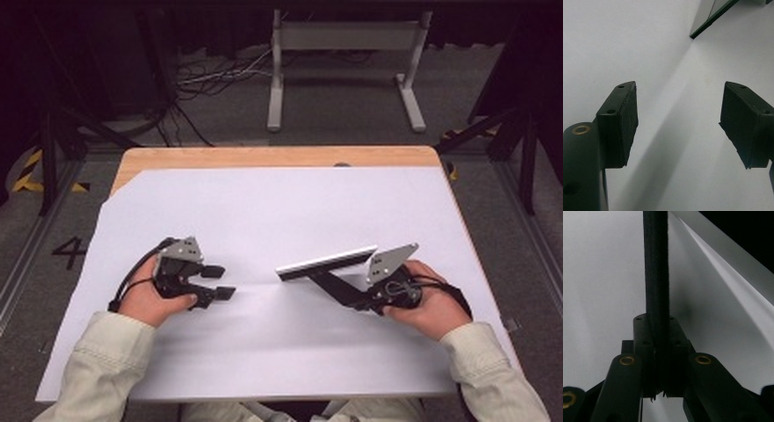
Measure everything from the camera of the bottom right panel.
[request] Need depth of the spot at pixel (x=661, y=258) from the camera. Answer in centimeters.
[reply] about 6.6 centimeters
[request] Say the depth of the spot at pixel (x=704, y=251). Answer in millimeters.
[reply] about 156 millimeters
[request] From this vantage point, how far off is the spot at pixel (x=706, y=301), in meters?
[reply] about 0.140 meters
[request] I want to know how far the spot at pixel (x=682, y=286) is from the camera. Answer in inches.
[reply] about 5.6 inches
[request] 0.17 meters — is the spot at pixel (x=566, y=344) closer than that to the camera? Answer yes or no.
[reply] yes
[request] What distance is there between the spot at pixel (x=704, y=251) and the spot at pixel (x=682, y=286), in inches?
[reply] about 1.5 inches
